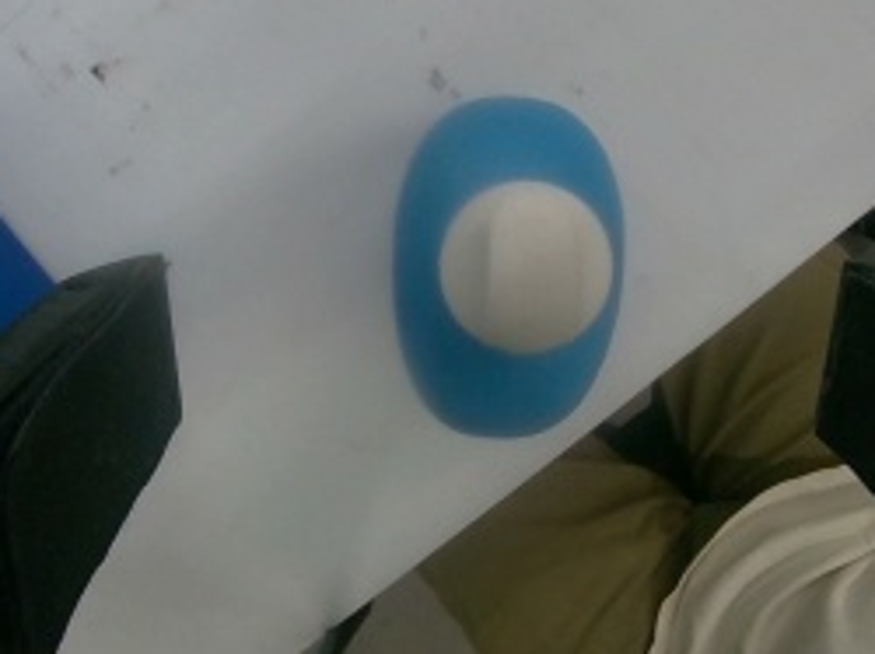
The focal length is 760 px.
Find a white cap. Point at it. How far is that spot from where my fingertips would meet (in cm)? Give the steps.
Where the fingertips would meet: pixel (485, 289), depth ~ 11.4 cm
White cap: pixel (526, 250), depth ~ 13.5 cm
Ahead = object depth - fingertip depth = 13.5 - 11.4 = 2.1 cm
Right of the fingertips ~ 0.9 cm
Down from the fingertips ~ -0.6 cm
Total distance = sqrt(ahead**2 + right**2 + down**2) = sqrt(2.1**2 + 0.9**2 + (-0.6)**2) = 2.4 cm
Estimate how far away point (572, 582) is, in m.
0.449
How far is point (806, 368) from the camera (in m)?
0.444
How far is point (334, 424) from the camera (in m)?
0.341
